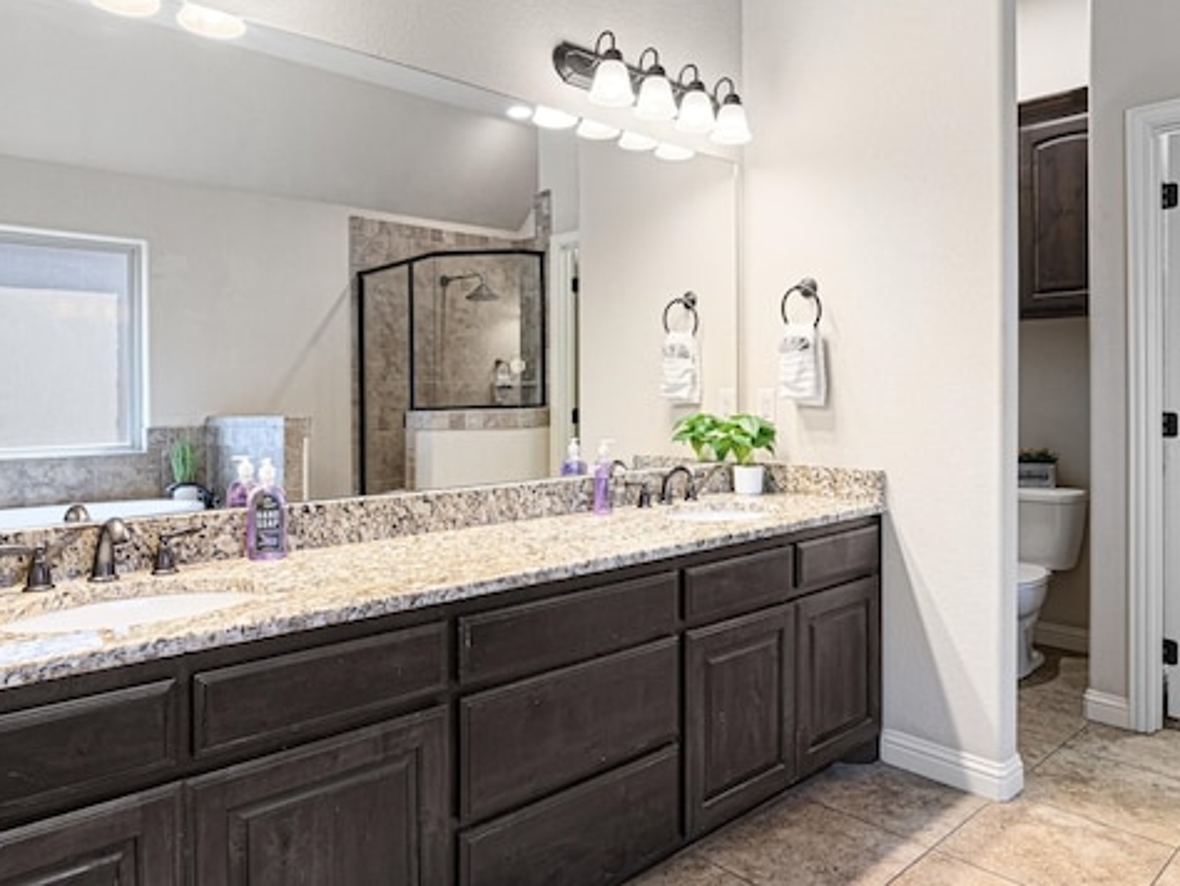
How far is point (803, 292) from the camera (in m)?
2.916
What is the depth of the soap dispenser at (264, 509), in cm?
186.5
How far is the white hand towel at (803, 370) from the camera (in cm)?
284.2
